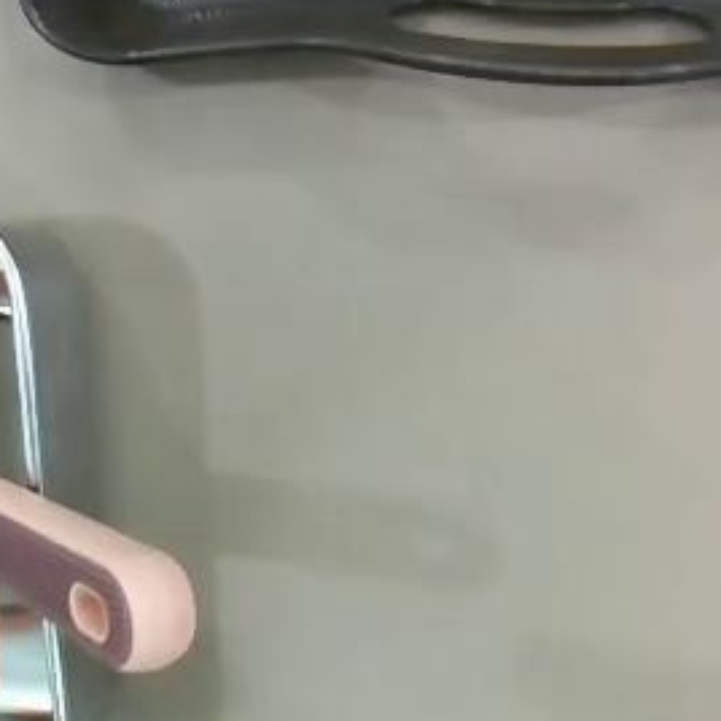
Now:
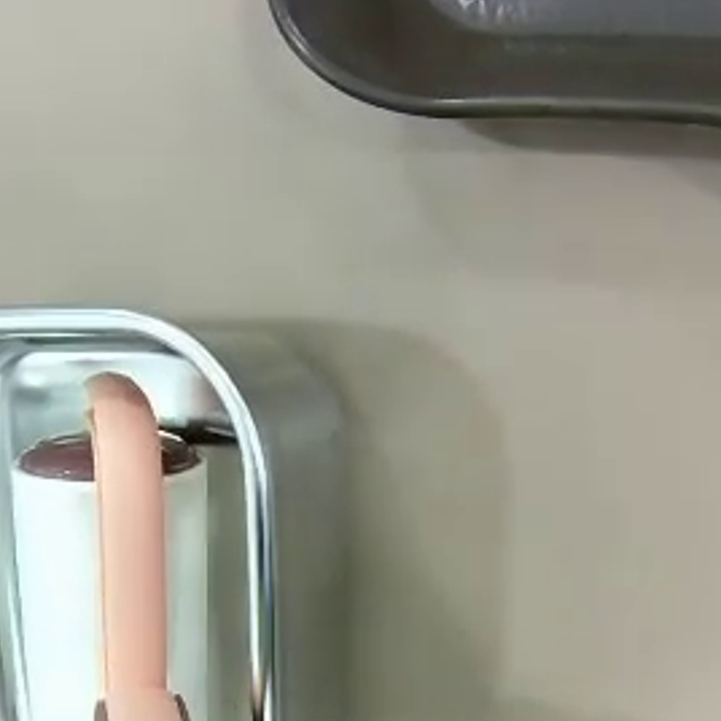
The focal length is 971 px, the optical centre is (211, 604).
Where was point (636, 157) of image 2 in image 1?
[271, 81]
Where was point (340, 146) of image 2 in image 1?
[68, 95]
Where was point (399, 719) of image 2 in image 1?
[138, 507]
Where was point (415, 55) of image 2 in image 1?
[117, 25]
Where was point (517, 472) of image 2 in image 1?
[203, 306]
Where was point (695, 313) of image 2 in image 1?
[317, 180]
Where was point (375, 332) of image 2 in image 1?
[96, 221]
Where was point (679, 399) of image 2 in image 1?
[310, 239]
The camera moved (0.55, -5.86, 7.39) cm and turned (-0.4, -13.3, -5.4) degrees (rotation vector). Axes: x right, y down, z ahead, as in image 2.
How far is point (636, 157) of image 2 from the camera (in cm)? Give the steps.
In image 1: (271, 81)
Lens distortion: too large to triangulate
Depth by eye: about 16.0 cm
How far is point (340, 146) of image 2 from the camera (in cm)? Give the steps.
In image 1: (68, 95)
Lens distortion: too large to triangulate
Depth by eye: about 19.2 cm
